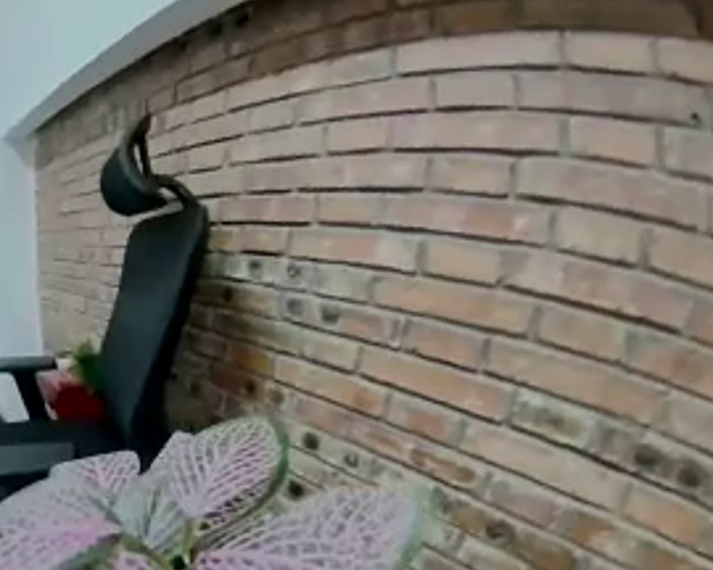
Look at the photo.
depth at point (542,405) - 21.9 inches
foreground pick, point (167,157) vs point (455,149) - point (455,149)
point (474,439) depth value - 23.4 inches
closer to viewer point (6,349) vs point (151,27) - point (151,27)
